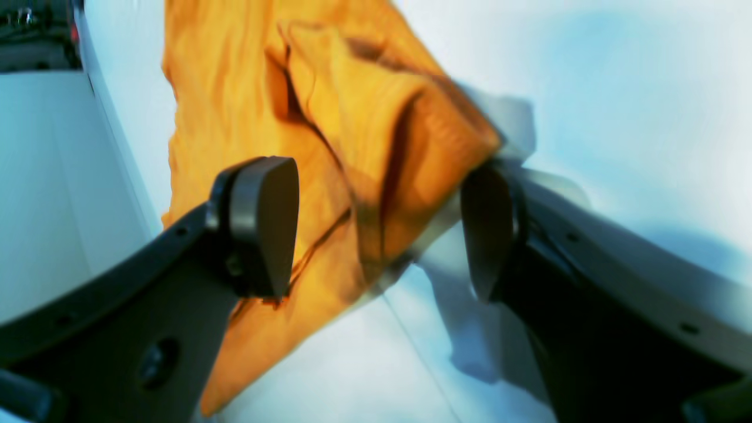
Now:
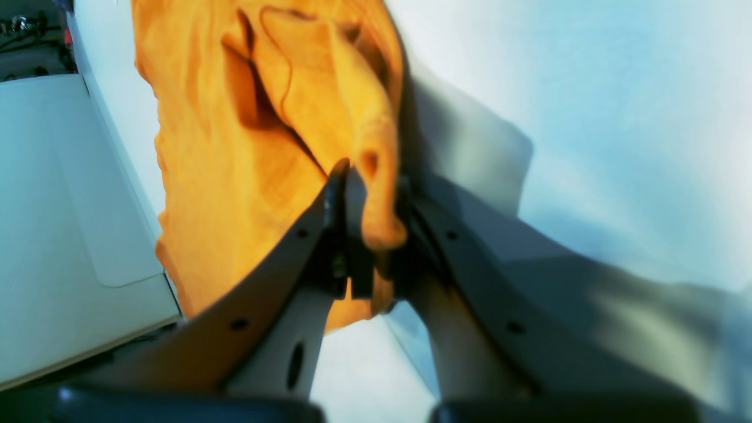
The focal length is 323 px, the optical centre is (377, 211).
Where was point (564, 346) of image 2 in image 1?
on the gripper
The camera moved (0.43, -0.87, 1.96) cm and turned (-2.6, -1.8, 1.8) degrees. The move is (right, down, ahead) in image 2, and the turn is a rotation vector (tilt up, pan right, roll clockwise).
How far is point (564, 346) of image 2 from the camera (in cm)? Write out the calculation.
In image 1: it moves with the camera, so can't triangulate
Depth ≈ 5.4 cm
